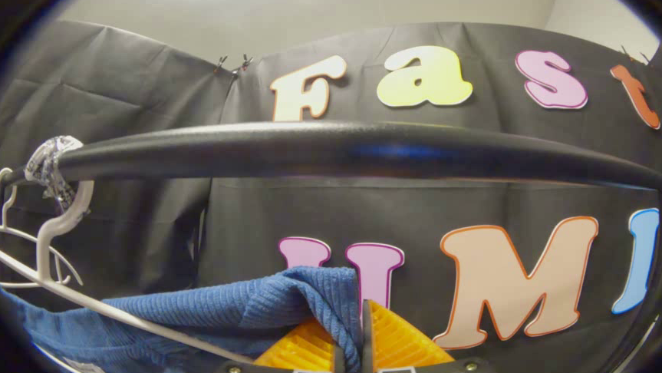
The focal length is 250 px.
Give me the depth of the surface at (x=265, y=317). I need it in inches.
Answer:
3.9 in
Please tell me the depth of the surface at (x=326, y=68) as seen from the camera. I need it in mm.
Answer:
709 mm
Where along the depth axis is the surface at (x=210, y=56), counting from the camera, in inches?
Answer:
36.5 in
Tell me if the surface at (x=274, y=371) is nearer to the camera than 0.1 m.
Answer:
yes
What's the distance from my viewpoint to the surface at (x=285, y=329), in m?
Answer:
0.109 m
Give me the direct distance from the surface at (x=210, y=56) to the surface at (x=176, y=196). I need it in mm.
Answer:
787 mm
